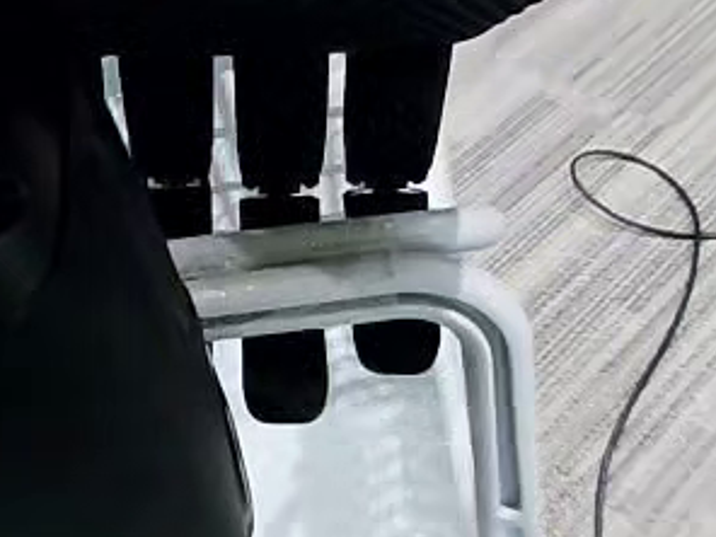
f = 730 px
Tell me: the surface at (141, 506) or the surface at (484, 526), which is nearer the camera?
the surface at (141, 506)
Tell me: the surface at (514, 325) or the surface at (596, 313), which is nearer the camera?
the surface at (514, 325)
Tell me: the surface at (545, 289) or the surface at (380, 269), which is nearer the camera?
the surface at (380, 269)
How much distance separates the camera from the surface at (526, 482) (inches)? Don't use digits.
five inches
